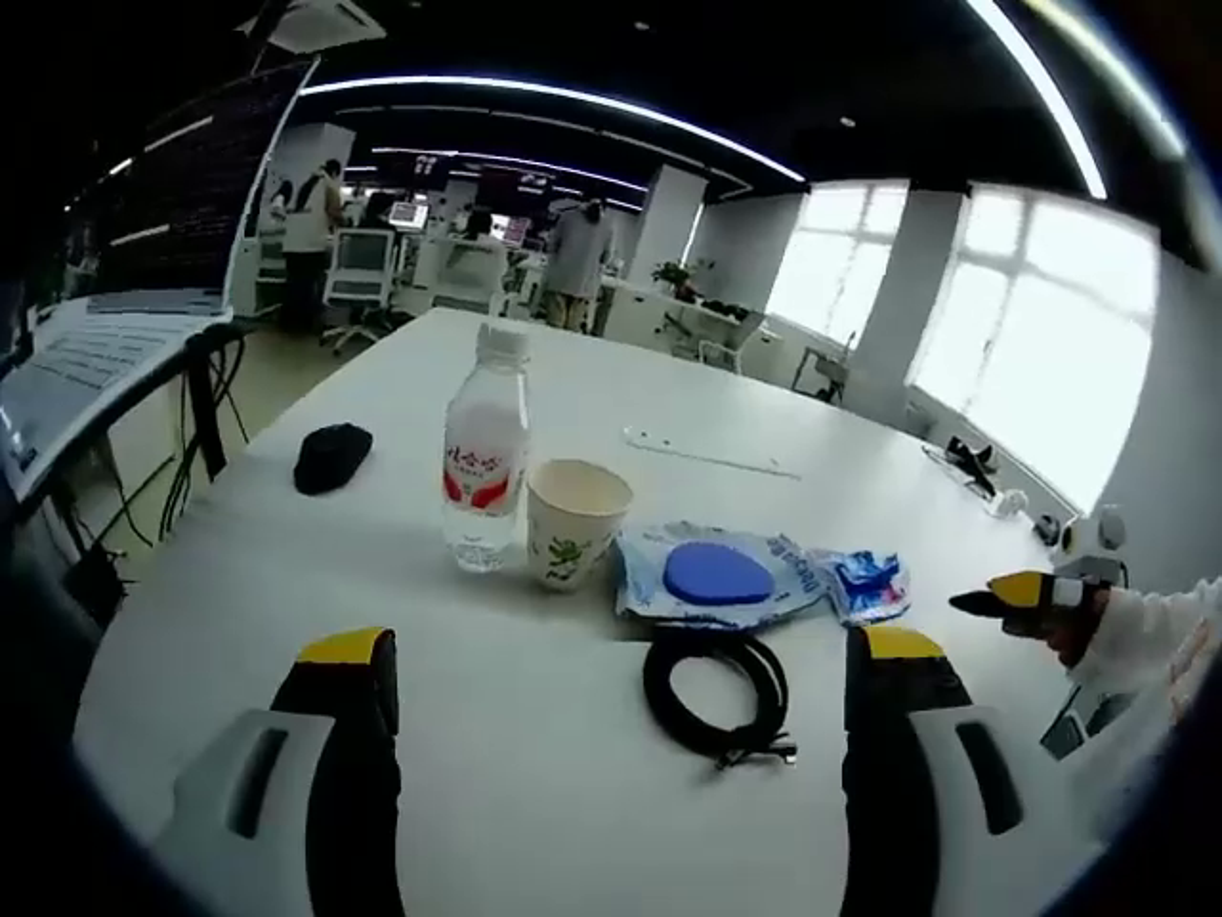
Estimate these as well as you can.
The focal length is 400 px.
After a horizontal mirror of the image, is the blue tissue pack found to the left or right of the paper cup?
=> Left
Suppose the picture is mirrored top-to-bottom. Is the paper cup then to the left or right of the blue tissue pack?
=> Left
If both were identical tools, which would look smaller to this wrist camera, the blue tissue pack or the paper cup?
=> The blue tissue pack
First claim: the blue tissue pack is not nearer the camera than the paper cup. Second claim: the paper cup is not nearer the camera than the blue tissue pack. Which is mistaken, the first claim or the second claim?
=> The second claim
